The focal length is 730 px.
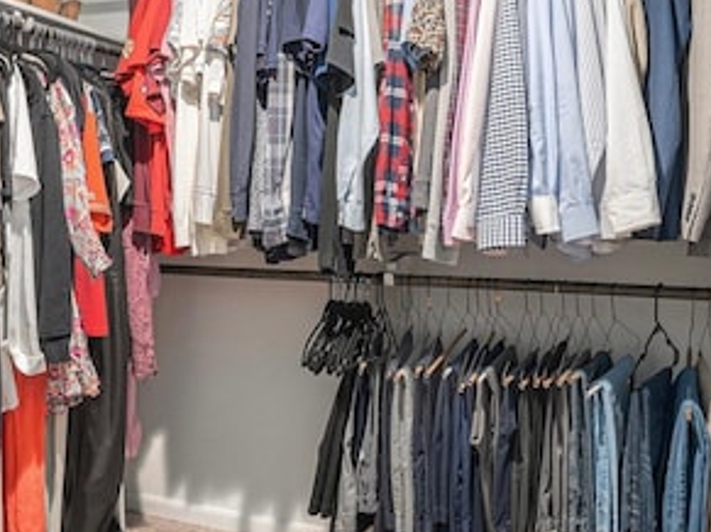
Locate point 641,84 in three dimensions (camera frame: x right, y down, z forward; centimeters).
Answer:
(60, -40, 173)

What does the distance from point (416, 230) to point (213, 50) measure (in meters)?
0.73

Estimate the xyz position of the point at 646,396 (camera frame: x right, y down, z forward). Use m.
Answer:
(0.66, 0.30, 1.95)

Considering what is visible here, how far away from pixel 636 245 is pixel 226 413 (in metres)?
1.40

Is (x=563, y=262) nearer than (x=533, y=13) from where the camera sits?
No

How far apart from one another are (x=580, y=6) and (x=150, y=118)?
109 cm

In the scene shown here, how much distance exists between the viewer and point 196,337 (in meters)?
2.59

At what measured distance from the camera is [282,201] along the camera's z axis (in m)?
1.88

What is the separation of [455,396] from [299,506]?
2.73ft

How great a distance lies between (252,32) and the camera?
187cm

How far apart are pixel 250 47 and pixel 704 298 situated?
1.33 m

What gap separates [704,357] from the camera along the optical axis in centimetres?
223

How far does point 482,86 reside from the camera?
175 centimetres

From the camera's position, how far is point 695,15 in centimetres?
168

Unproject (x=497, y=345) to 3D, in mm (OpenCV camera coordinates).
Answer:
(387, 223, 2270)

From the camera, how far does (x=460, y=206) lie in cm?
175

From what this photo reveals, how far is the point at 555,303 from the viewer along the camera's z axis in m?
2.32

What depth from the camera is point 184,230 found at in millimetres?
1972

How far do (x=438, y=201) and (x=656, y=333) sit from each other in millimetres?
839

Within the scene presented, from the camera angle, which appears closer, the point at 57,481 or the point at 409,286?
the point at 57,481
